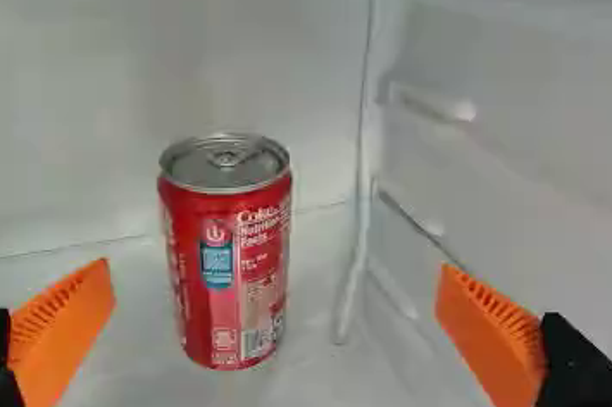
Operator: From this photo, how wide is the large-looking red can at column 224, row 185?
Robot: 5.1cm.
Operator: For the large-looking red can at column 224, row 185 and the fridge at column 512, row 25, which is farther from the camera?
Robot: The fridge.
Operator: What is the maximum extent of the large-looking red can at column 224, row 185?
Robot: 11.0cm.
